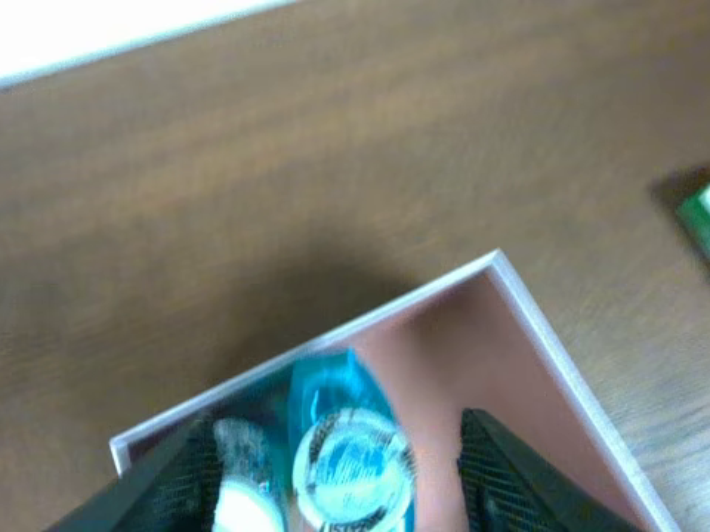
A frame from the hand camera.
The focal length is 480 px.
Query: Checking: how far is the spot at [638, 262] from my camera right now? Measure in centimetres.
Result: It's roughly 33.2 cm from the lens.
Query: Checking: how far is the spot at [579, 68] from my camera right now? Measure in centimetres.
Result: The depth is 38.1 cm.
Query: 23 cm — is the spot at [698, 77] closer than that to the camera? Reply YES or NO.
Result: NO
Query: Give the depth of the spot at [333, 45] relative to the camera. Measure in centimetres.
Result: Roughly 38.0 cm from the viewpoint.
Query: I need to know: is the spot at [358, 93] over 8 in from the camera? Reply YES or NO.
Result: YES
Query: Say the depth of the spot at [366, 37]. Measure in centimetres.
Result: It's 38.3 cm away.
